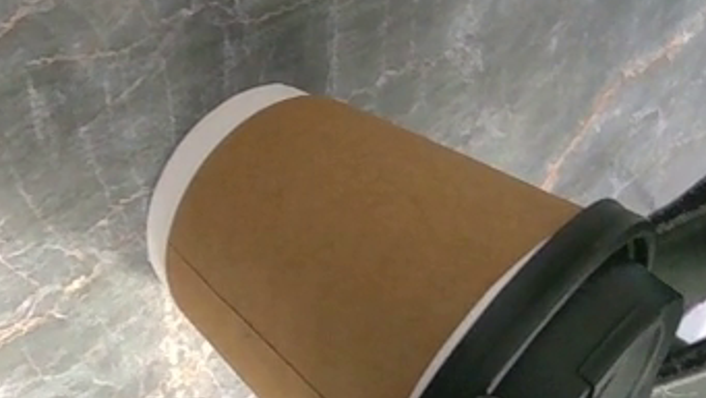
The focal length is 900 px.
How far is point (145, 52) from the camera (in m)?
0.185
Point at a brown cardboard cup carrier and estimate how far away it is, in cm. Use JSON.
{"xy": [338, 237], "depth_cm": 17.7}
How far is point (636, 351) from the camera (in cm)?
16.8
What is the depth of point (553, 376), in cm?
15.7
